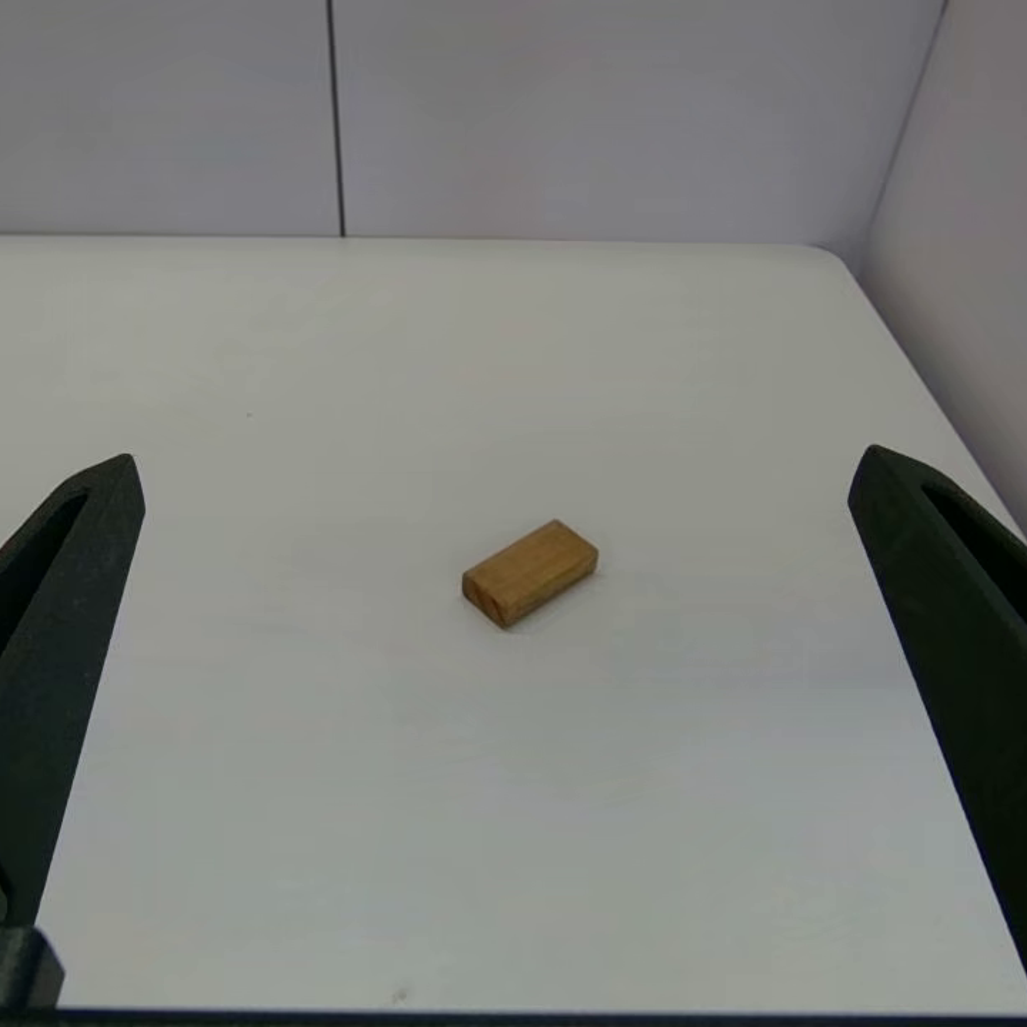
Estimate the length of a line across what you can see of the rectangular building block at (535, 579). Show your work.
Physical size ≈ 3.4 cm
Edge pixels: (512, 544), (550, 602)
Size in the image = sqrt((550 - 512)^2 + (602 - 544)^2) = 69 px
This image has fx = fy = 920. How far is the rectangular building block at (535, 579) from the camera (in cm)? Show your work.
Distance from the camera = focal length * physical size / size in the image = 920 * 3.4 / 69 = 45.3 cm
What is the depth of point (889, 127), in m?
0.667
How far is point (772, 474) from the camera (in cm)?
51.1
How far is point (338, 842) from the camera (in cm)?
34.8
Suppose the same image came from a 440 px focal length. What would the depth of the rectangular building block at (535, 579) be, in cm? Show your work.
Distance from the camera = focal length * physical size / size in the image = 440 * 3.4 / 69 = 21.7 cm
